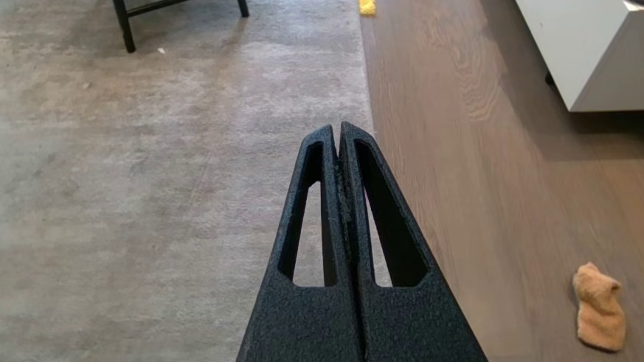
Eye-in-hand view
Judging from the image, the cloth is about 7 inches long.
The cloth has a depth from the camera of 37 inches.
